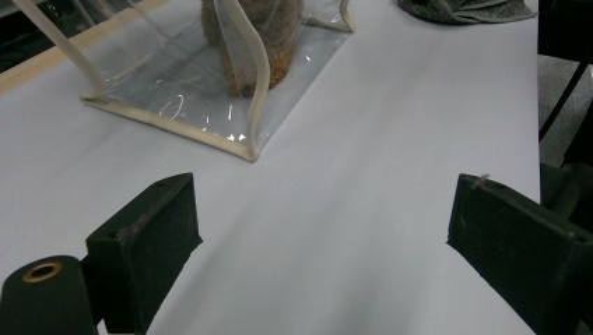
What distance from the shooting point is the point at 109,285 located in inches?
2.54

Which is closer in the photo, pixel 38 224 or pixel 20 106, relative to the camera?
pixel 38 224

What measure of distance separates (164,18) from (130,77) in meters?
0.142

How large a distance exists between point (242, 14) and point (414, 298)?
20.4 centimetres

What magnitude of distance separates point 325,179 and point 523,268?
0.565 ft

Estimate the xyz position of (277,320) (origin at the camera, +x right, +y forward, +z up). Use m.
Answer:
(-0.011, 0.176, -0.089)

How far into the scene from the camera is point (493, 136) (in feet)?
0.874

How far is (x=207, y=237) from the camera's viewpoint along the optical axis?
0.211 metres

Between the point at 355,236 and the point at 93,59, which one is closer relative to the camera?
the point at 355,236

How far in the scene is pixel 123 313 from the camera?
65 mm

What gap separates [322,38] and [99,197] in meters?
0.301

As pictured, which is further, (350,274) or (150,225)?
(350,274)

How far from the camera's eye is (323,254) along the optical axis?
0.659 feet

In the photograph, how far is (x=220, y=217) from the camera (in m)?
0.221

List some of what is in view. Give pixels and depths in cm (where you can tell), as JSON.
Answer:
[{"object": "cloth", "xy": [466, 7]}, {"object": "bag", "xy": [175, 90], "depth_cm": 32.0}]

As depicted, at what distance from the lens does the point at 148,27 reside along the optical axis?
411 mm

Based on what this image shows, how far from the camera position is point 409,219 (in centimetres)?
21.6

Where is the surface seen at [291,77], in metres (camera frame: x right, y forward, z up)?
(-0.006, 0.329, 0.098)
